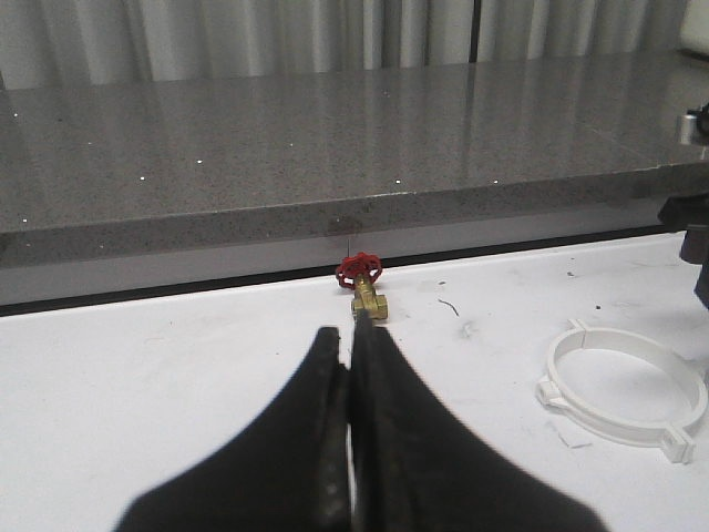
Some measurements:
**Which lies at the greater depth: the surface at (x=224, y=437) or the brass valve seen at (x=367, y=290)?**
brass valve seen at (x=367, y=290)

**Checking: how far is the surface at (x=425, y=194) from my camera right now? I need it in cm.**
60.2

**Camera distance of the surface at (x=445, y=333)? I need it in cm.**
53.5

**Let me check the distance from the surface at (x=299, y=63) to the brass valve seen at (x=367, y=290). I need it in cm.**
76.9

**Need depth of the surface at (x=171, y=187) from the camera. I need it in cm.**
62.5

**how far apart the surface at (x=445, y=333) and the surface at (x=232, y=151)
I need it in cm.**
38.3

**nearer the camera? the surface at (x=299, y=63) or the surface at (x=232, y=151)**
surface at (x=232, y=151)

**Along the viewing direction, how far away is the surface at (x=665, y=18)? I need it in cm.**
124.8

